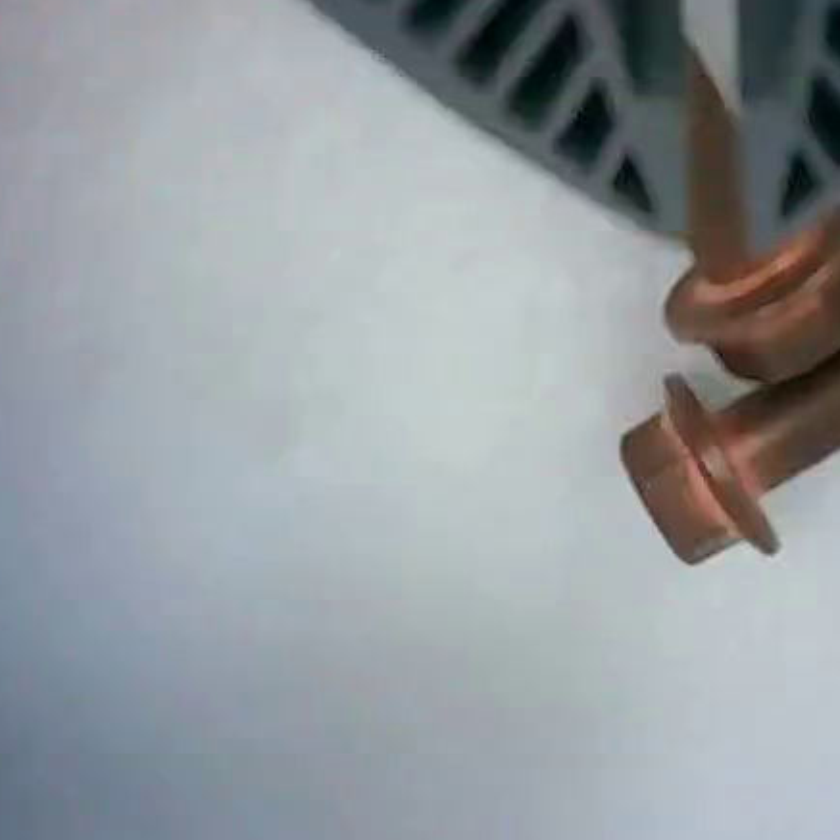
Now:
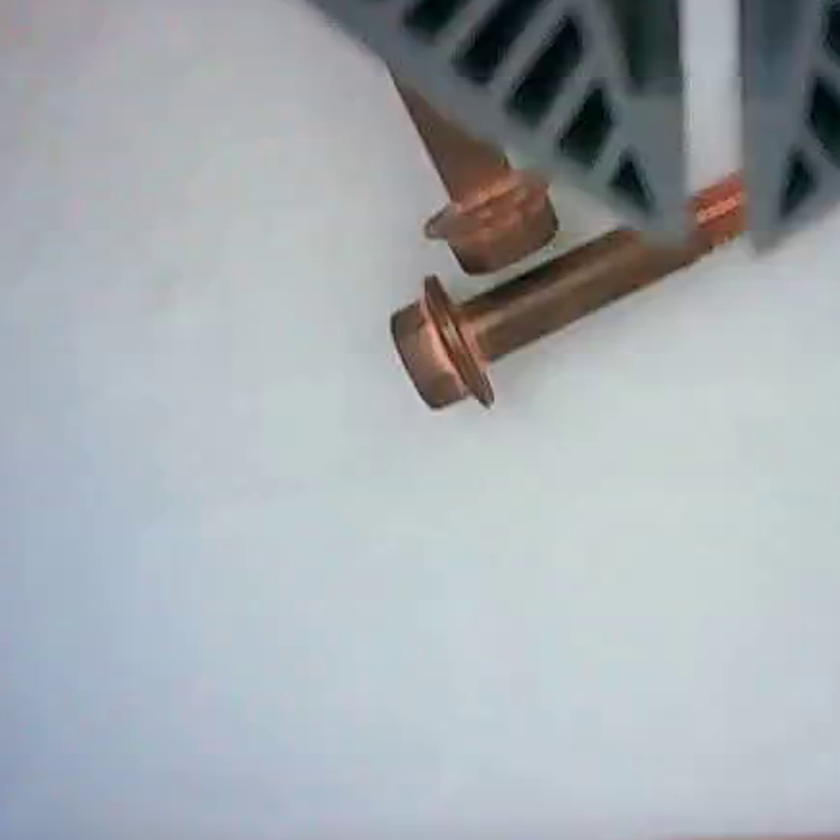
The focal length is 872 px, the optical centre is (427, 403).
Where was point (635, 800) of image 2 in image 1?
out of view
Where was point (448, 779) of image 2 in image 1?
out of view
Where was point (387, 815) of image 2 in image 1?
out of view
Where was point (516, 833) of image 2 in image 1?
out of view
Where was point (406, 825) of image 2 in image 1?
out of view
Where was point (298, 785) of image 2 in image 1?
out of view
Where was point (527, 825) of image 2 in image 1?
out of view
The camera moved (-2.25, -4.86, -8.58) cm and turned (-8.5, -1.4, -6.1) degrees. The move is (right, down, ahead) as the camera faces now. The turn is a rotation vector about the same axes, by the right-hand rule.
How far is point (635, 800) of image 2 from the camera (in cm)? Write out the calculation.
Same point in image 1: out of view, so can't triangulate
Estimated depth ≈ 24.4 cm
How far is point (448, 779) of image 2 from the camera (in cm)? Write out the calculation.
Same point in image 1: out of view, so can't triangulate
Estimated depth ≈ 24.7 cm
